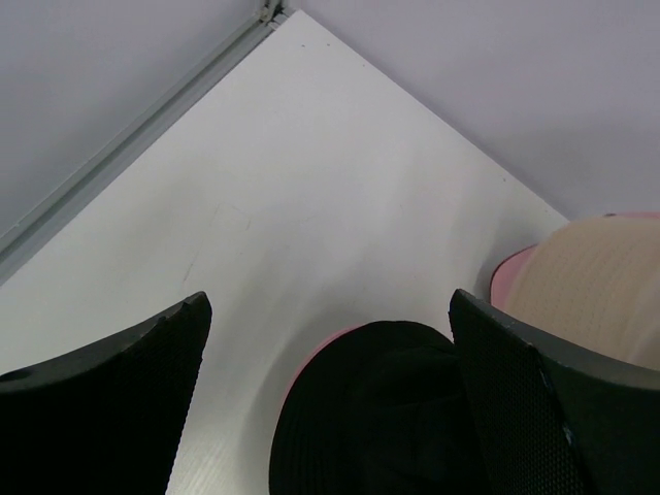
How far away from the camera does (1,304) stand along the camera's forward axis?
0.372 m

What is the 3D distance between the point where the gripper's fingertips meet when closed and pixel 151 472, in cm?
7.6

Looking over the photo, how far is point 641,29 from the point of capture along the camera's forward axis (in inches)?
20.12

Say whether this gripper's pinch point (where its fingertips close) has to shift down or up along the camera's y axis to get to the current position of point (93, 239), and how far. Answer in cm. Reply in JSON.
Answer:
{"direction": "up", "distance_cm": 2.9}

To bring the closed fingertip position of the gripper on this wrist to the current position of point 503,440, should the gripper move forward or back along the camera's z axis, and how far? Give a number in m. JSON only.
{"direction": "back", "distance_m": 0.047}

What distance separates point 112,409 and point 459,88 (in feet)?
2.338

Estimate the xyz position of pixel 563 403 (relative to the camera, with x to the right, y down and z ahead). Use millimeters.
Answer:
(44, 29, 76)

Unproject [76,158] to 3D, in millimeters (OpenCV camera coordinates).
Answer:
(-296, -107, 460)

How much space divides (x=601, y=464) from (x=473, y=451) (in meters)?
0.201

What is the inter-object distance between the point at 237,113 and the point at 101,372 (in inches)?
20.61

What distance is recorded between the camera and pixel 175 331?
0.382ft

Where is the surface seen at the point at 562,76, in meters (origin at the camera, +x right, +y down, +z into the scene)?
(0.340, -0.258, 0.591)

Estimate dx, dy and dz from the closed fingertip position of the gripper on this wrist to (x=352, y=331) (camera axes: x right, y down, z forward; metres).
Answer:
(0.020, 0.062, 0.249)

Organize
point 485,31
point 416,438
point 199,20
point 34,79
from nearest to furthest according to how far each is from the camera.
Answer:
point 416,438 → point 34,79 → point 199,20 → point 485,31

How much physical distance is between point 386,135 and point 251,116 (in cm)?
22.0

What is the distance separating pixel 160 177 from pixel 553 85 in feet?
1.899

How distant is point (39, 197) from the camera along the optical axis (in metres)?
0.437

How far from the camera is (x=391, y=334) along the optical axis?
394mm

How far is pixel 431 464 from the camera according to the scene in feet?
0.815

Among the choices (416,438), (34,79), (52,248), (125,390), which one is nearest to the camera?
(125,390)

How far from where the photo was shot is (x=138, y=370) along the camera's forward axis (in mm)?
94

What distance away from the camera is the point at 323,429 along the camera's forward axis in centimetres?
31.9

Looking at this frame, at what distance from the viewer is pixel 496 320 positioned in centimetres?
11.1

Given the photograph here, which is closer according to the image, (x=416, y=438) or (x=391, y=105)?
(x=416, y=438)

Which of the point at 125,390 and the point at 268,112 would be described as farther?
the point at 268,112

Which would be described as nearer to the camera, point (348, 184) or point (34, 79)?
point (34, 79)

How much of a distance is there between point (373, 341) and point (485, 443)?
27.0cm
